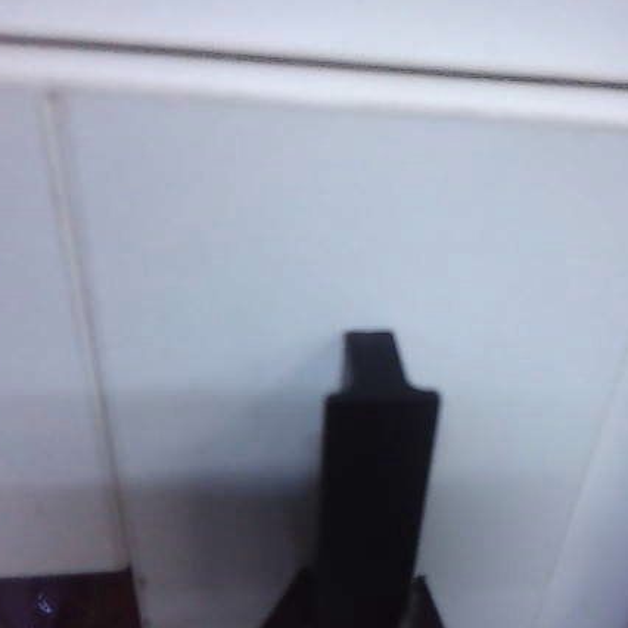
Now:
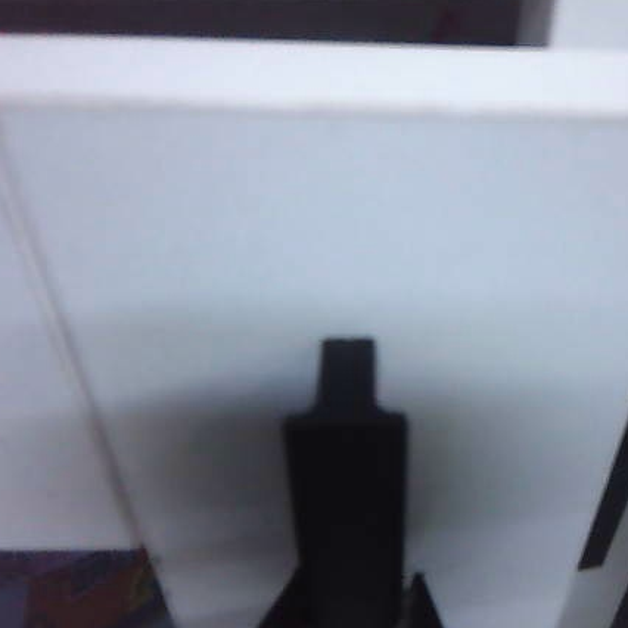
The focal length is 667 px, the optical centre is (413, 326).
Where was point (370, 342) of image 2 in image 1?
moved
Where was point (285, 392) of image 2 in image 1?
moved
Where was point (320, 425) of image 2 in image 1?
on the gripper
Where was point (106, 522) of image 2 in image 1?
moved
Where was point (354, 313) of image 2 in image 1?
moved
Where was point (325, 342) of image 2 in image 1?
moved
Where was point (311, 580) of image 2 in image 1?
on the gripper
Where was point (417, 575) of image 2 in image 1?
on the gripper
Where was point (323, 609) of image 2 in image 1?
on the gripper
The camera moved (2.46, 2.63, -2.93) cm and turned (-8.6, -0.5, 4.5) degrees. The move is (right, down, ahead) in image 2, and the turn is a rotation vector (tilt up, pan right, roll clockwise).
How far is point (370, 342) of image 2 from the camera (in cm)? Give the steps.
Same point in image 1: it moved, so can't triangulate
Estimated depth ≈ 6.6 cm
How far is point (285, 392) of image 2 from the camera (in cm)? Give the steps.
Same point in image 1: it moved, so can't triangulate
Estimated depth ≈ 6.9 cm
